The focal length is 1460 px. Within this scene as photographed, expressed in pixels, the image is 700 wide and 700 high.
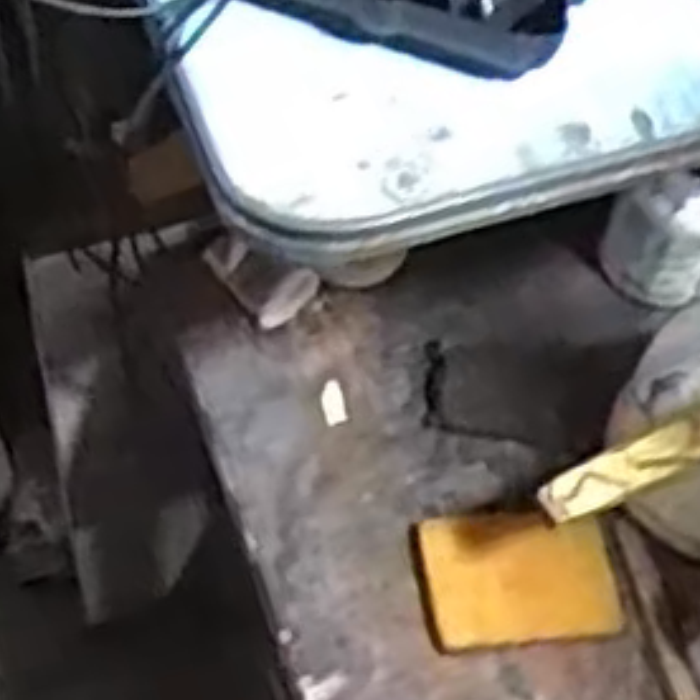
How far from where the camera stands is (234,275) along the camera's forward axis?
607 millimetres

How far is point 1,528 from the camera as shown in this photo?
3.072ft

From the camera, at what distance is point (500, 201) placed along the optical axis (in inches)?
17.09

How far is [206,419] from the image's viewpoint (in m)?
0.595

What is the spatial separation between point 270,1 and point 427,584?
0.770 ft

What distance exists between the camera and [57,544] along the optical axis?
91.9 centimetres

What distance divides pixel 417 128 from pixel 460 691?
223mm

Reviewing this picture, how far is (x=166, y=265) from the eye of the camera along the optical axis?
623mm

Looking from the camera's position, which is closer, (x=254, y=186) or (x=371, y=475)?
(x=254, y=186)

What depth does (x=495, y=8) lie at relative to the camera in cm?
42.9

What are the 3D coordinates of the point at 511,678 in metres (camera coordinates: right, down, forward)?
(0.059, 0.120, 0.552)

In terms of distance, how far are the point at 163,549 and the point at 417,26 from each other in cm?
49.1

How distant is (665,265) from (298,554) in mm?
193

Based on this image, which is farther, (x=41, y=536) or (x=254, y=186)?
(x=41, y=536)

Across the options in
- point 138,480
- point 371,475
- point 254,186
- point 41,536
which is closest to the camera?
point 254,186

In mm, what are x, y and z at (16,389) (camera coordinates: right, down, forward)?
(-238, 28, 1043)

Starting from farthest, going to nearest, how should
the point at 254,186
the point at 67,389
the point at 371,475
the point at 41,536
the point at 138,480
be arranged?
the point at 41,536 > the point at 138,480 > the point at 67,389 > the point at 371,475 > the point at 254,186

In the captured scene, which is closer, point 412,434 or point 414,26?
point 414,26

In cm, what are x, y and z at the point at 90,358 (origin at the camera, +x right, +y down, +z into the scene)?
(-12.0, 0.4, 67.4)

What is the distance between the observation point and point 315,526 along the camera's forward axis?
22.69 inches

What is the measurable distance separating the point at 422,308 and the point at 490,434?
0.207 feet

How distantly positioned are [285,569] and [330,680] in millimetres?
46

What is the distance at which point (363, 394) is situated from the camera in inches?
23.79
